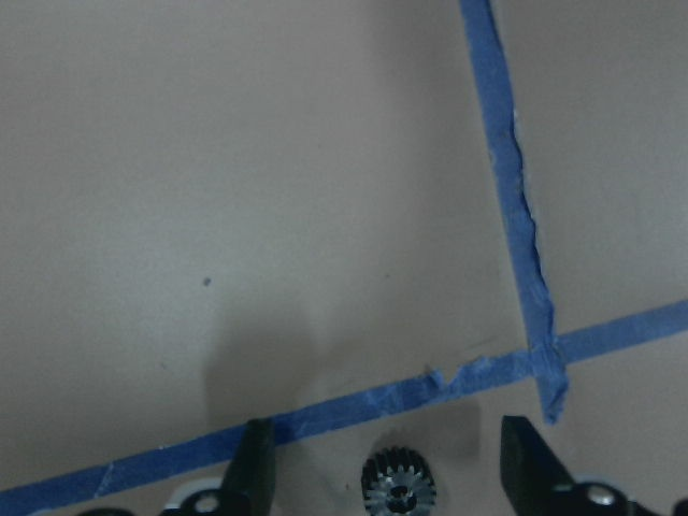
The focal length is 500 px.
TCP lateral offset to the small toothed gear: Right: 3 millimetres
